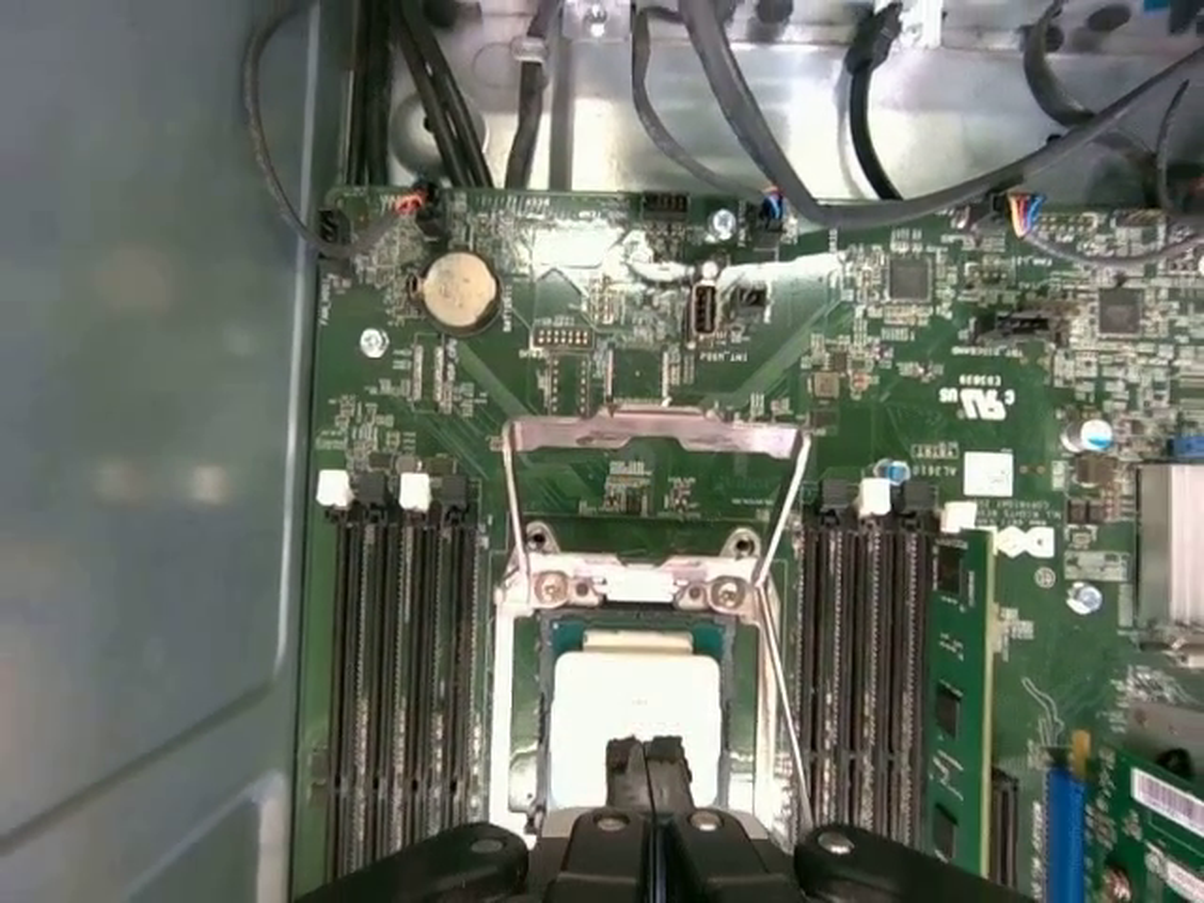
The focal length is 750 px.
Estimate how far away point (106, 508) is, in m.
0.123
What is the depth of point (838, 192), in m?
0.219
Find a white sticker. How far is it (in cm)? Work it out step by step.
Pixel: (984, 469)
Opposite edges: (964, 475), (1013, 475)
Apparent size = 1013 - 964 = 49 px
Physical size ≈ 1.4 cm
Distance = focal length · physical size / apparent size = 750 · 1.4 / 49 = 21.4 cm
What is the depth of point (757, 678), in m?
0.198
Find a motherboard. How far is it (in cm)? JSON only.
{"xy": [824, 508], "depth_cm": 18.5}
